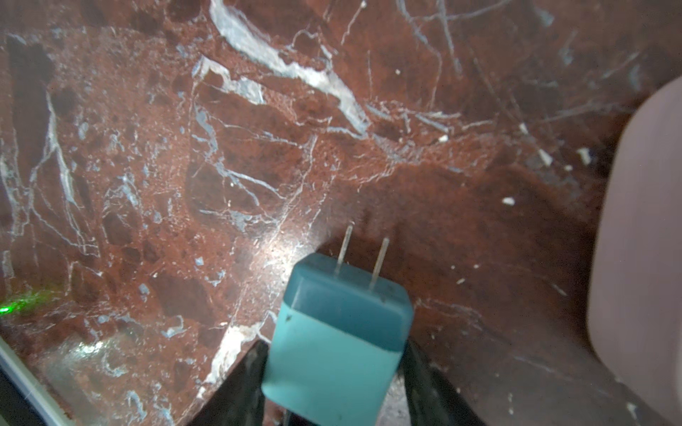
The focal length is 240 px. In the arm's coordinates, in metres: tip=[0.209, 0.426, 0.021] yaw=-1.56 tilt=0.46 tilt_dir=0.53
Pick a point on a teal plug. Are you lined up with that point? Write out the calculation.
Teal plug: at (339, 332)
Where the gripper would land: (329, 352)
Offset right in the image ≈ 0.007 m
Offset up in the image ≈ 0.019 m
Image right, in the arm's axes = (cos(yaw), sin(yaw)) = (cos(-1.56), sin(-1.56)) = (0.011, -1.000)
Image up, in the arm's axes = (-sin(yaw), cos(yaw)) = (1.000, 0.011)
Move = offset right · image right + offset up · image up = 0.007 · (0.011, -1.000) + 0.019 · (1.000, 0.011) = (0.019, -0.007) m
New position = tip + move = (0.209, 0.426) + (0.019, -0.007) = (0.228, 0.419) m
Distance to move = √(0.019² + (-0.007)²) = 0.02025 m
Lined up (within 0.02 m)? 0.02025 ≥ 0.02, so no
